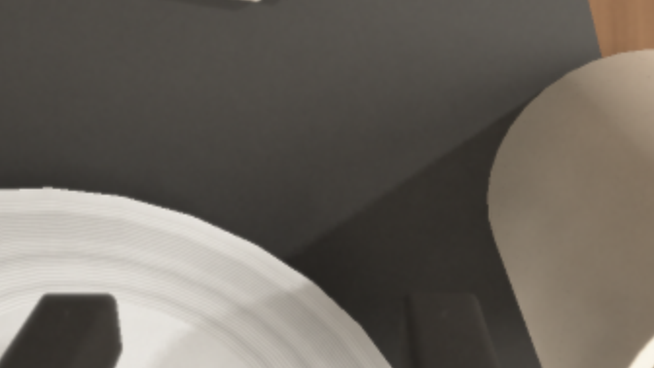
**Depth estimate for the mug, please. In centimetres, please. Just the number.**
12

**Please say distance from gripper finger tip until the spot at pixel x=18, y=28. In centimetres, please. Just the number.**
13

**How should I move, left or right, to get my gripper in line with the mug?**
right

